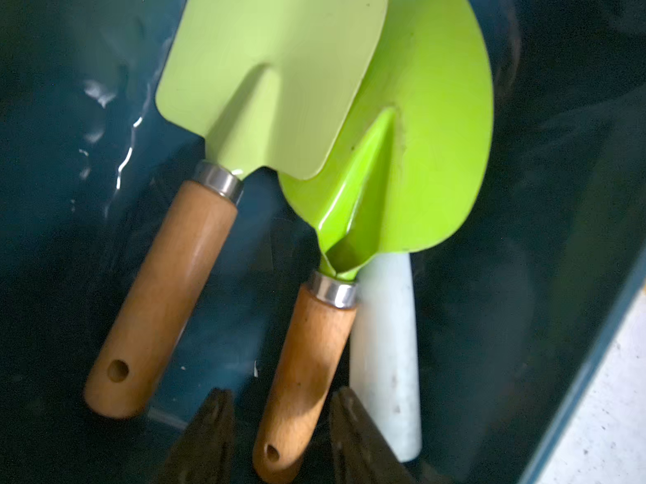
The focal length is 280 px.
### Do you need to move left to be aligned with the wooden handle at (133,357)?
yes

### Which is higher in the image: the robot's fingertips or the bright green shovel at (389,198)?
the bright green shovel at (389,198)

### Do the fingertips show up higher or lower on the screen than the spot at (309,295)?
lower

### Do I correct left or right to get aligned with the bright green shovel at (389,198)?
right

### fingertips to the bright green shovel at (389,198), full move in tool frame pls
right by 3.5 cm / up by 6.0 cm / forward by 2.5 cm

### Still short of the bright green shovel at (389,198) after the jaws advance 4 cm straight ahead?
no

